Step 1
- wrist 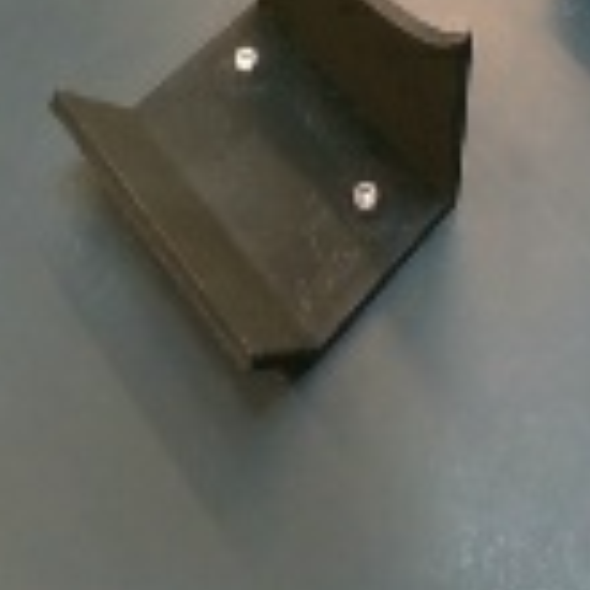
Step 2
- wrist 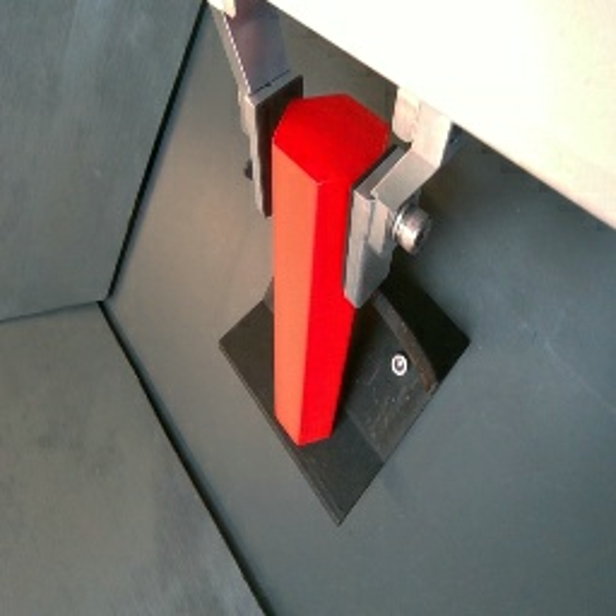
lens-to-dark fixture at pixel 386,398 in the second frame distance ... 23 cm.
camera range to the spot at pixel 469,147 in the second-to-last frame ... 35 cm.
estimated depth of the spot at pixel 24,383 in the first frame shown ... 33 cm.
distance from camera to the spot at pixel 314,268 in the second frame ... 14 cm.
